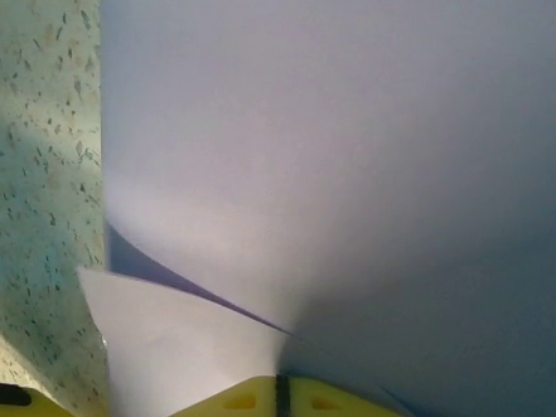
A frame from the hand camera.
measured depth of the paper seen at (x=404, y=102)	7 centimeters.
real distance the point at (x=24, y=66) to the paper seen at (x=404, y=102)	10 centimeters.
dist the point at (x=498, y=405) to the point at (x=48, y=363)	14 centimeters.
the point at (x=174, y=88) distance to camera	9 centimeters.
